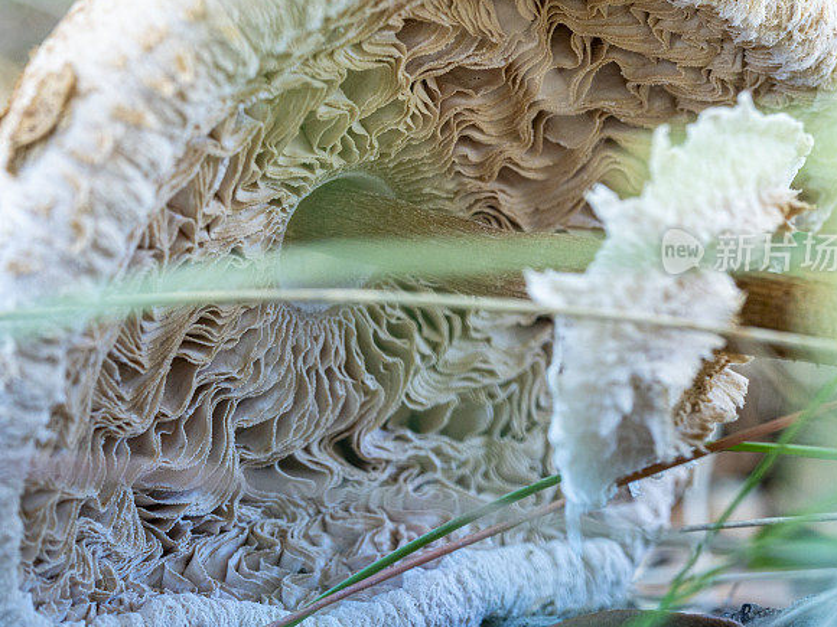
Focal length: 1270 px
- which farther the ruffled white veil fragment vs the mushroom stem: the mushroom stem
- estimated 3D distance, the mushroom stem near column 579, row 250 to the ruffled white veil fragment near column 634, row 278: 3.1 centimetres
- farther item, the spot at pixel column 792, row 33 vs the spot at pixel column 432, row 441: the spot at pixel column 432, row 441
